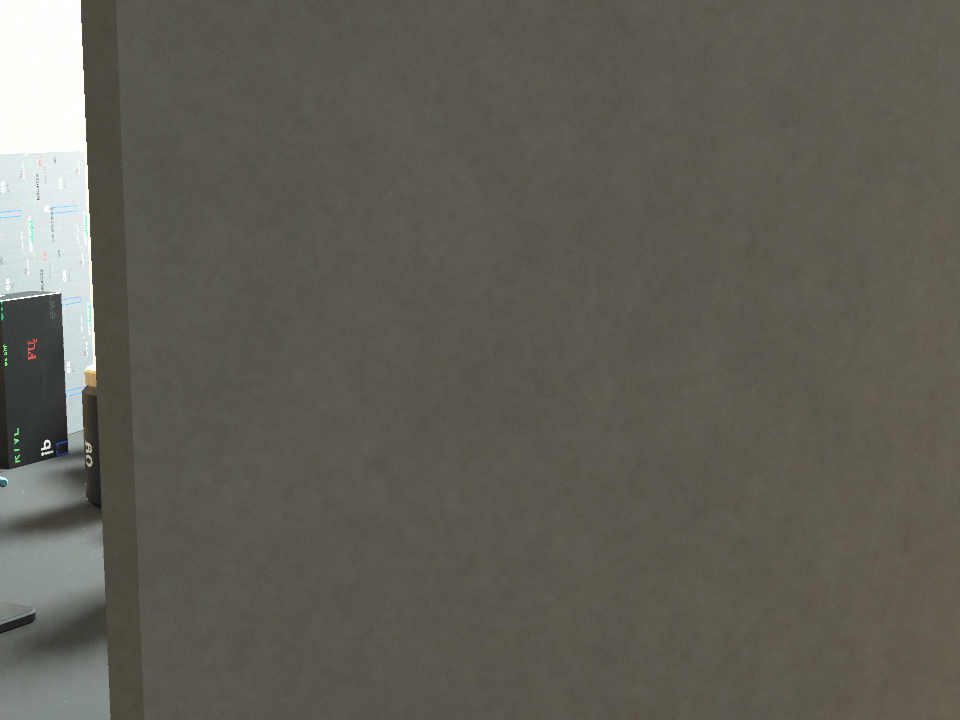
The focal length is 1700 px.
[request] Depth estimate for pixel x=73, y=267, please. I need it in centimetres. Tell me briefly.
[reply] Somewhere near 179 centimeters.
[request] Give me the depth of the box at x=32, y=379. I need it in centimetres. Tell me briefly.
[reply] Maybe 164 centimeters.
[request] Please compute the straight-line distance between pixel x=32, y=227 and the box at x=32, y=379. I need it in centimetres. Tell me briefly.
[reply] That's roughly 18 centimeters.
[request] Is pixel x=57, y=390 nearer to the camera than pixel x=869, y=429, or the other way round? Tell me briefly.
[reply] That would be pixel x=869, y=429.
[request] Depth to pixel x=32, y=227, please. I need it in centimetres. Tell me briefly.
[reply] It's about 172 centimeters away.
